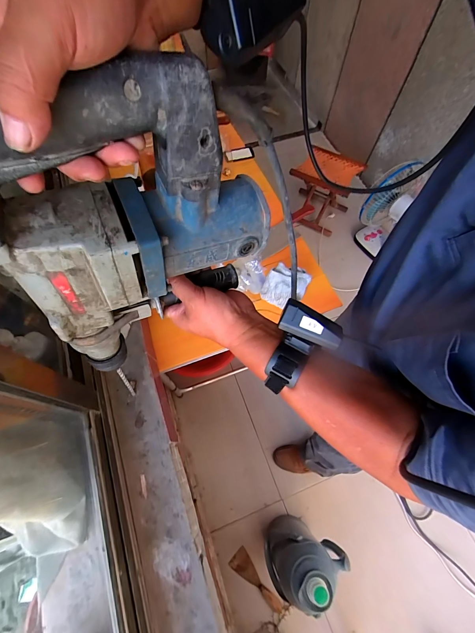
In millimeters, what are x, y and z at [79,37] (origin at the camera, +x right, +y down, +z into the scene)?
(-73, -129, 130)

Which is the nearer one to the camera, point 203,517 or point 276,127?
point 203,517

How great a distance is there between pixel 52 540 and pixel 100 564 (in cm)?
9.3

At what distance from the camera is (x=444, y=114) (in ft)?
3.947

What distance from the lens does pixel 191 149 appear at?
0.662ft

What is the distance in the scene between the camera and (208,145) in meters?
0.205

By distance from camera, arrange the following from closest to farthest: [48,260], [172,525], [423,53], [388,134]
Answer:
[48,260] → [172,525] → [423,53] → [388,134]

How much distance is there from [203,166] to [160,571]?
2.072ft

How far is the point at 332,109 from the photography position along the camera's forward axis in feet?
5.527

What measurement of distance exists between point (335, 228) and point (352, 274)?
0.977 feet

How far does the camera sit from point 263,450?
115.3 centimetres

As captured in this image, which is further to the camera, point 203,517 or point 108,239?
point 203,517

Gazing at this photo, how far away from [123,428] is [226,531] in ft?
2.405

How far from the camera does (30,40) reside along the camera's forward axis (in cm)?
12.1

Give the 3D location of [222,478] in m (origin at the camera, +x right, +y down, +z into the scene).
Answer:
(-0.060, 0.639, 1.110)

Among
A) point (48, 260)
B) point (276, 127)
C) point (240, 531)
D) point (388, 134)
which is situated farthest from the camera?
point (276, 127)

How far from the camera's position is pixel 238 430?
4.010ft

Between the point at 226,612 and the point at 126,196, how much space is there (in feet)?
4.129

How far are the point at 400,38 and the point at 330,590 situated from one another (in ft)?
6.243

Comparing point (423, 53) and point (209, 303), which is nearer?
point (209, 303)

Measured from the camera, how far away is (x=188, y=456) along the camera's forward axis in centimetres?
112.9

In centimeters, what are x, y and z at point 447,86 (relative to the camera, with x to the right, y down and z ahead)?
(85.1, -93.4, 114.1)

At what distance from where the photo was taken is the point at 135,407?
60.5cm
